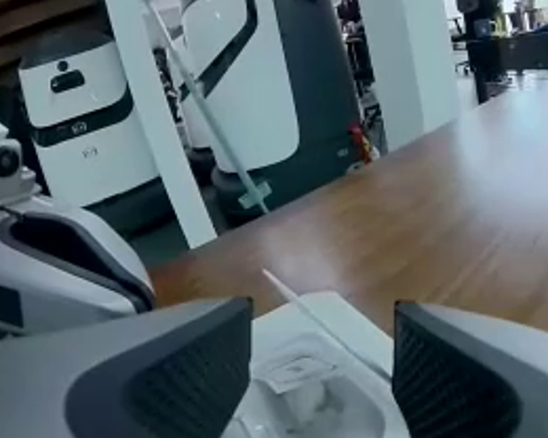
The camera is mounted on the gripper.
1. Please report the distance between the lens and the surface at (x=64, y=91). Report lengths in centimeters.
around 134.0 centimeters
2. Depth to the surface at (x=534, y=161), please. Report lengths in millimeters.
around 351 millimeters
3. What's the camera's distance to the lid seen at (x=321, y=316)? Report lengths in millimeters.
around 204 millimeters
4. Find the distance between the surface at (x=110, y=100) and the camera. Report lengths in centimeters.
around 145.5 centimeters
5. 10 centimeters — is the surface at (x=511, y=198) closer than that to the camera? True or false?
false
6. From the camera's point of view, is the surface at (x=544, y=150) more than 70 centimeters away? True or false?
false
